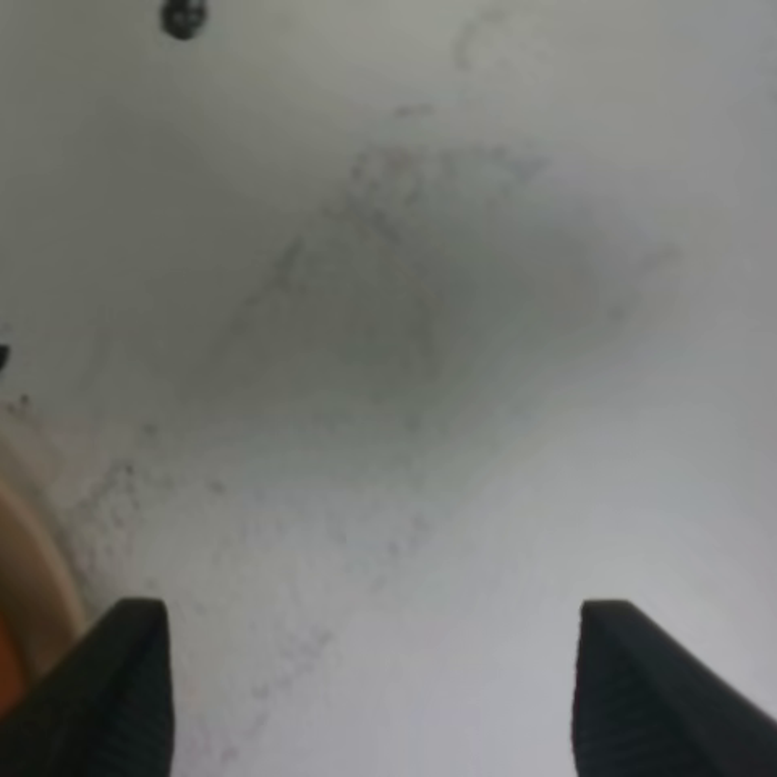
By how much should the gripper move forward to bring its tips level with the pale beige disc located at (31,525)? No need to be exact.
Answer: 0.08m.
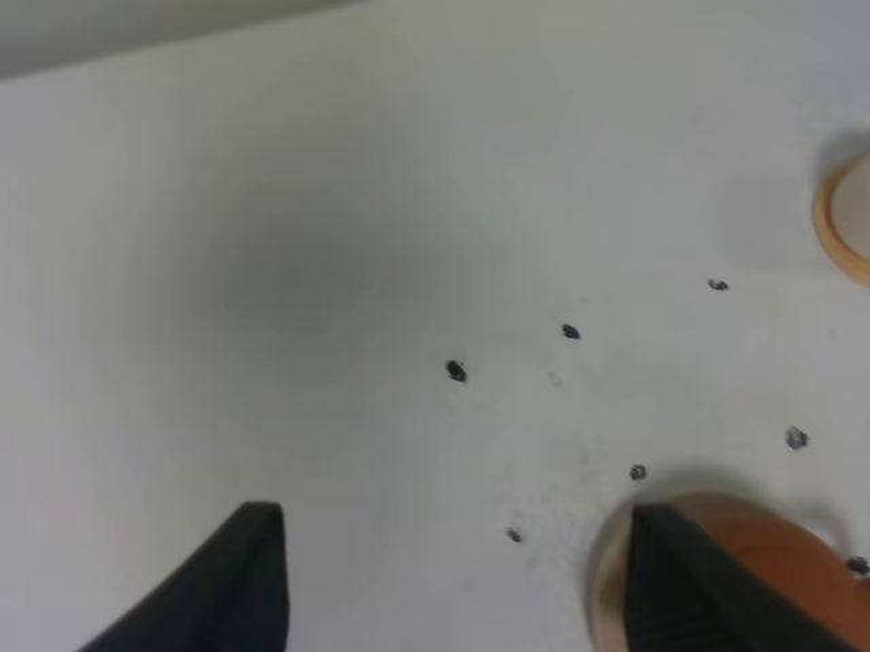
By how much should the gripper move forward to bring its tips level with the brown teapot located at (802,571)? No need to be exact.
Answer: 0.16m.
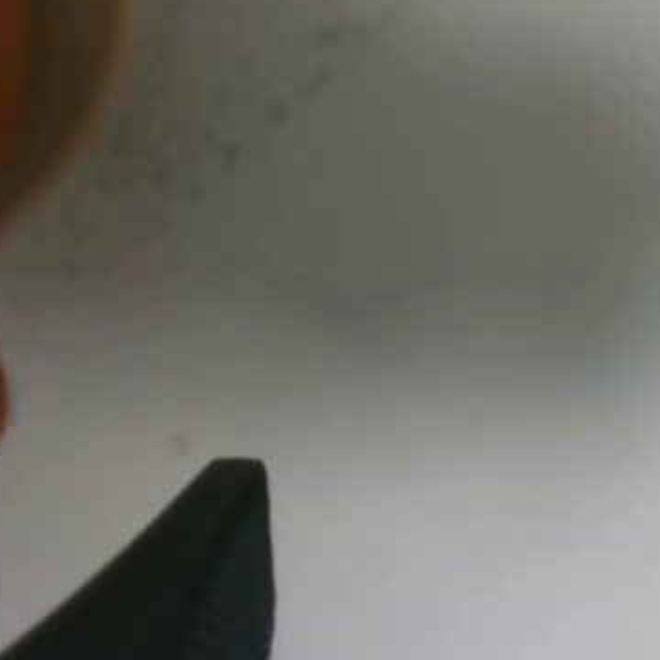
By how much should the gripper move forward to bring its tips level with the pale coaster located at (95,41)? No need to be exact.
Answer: 0.08m.
